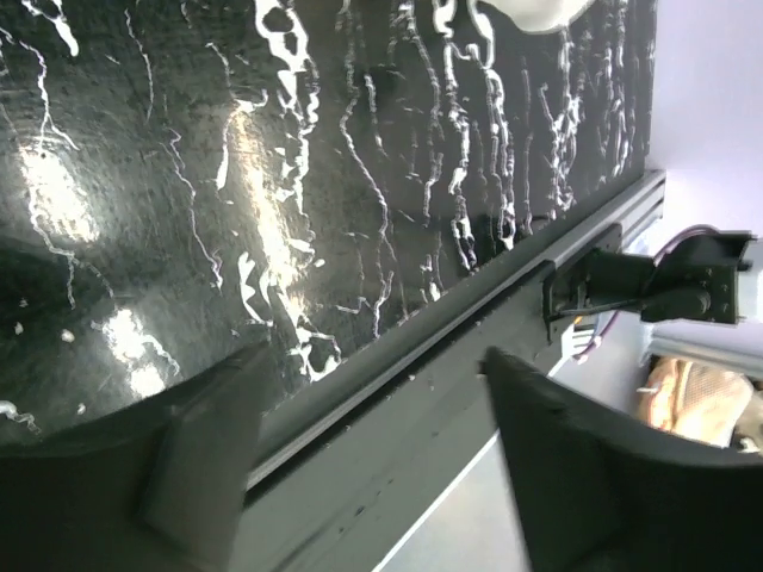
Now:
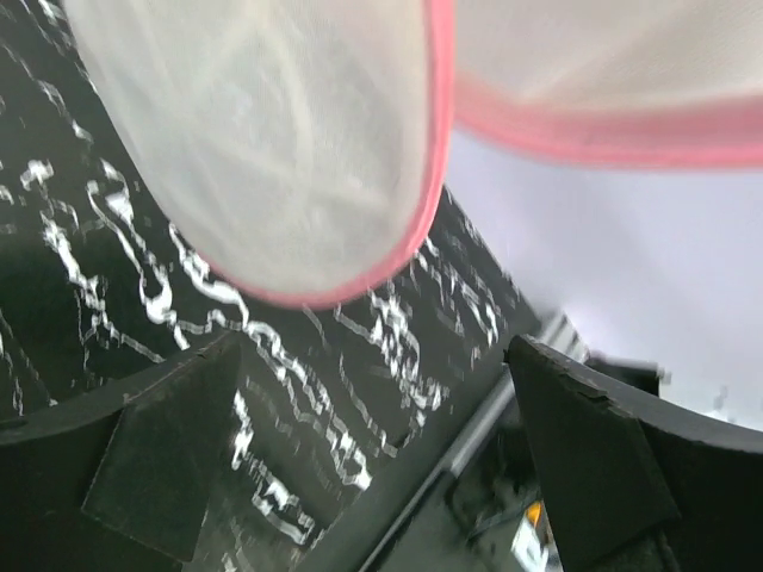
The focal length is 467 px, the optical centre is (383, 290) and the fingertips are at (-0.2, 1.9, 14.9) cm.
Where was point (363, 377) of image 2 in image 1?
[536, 160]
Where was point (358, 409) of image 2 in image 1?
[524, 186]
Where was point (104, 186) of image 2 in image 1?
out of view
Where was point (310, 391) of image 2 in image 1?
[506, 153]
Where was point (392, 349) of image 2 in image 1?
[560, 147]
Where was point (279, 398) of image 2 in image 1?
[488, 149]
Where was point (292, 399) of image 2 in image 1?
[495, 154]
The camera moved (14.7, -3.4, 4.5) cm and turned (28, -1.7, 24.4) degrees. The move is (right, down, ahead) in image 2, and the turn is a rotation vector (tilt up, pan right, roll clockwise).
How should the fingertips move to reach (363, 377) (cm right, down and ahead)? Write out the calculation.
Match in image 1: (536, 160)
Lens distortion: small
Corrected for the turn = (536, 160) rotated by (-28, 1.7, -24.4) degrees = (526, 333)
Shift in x = 526 - 363 = 163 px
Pixels from centre = 526 - 383 = 143 px
Depth = (focal length * move right - pixels from centre * move ahead) / shift = (467 * 14.7 - 143 * 4.5) / 163 = (6864.9 - 643.5) / 163 = 6221.4 / 163 = 38.2 cm
Right of the camera = (x - centre x) * depth / focal length = (363 - 383) * 38.2 / 467 = -1.6 cm
Down from the camera = (y - centre y) * depth / focal length = (377 - 290) * 38.2 / 467 = 7.1 cm
Offset = (right, down, depth) - fingertips = (-1.6, 7.1, 38.2) - (-0.2, 1.9, 14.9) = (-1.4, 5.2, 23.3) cm
If I closed now, would that point be between the fingertips? no
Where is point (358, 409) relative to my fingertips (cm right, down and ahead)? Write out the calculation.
Match in image 1: (524, 186)
Lens distortion: small
Corrected for the turn = (524, 186) rotated by (-28, 1.7, -24.4) degrees = (530, 359)
Shift in x = 530 - 358 = 172 px
Pixels from centre = 530 - 383 = 147 px
Depth = (focal length * move right - pixels from centre * move ahead) / shift = (467 * 14.7 - 147 * 4.5) / 172 = (6864.9 - 661.5) / 172 = 6203.4 / 172 = 36.1 cm
Right of the camera = (x - centre x) * depth / focal length = (358 - 383) * 36.1 / 467 = -1.9 cm
Down from the camera = (y - centre y) * depth / focal length = (409 - 290) * 36.1 / 467 = 9.2 cm
Offset = (right, down, depth) - fingertips = (-1.9, 9.2, 36.1) - (-0.2, 1.9, 14.9) = (-1.7, 7.3, 21.2) cm
If I closed now, would that point be between the fingertips? no
